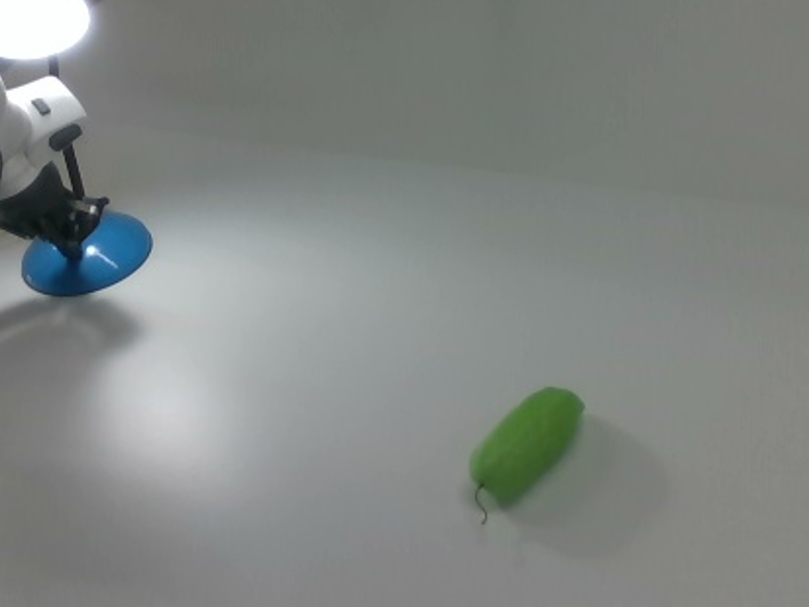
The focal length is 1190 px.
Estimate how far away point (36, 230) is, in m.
1.189
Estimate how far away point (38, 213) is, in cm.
112.5
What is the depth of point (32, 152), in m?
1.061
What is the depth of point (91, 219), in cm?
116.3
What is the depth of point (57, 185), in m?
1.134
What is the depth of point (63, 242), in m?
1.218
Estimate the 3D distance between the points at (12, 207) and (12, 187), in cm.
3.9
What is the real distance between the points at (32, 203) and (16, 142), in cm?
8.5
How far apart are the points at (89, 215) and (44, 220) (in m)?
0.043
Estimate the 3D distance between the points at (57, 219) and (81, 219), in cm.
2.3
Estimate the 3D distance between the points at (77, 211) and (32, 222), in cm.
5.1
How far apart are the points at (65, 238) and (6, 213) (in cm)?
10.5
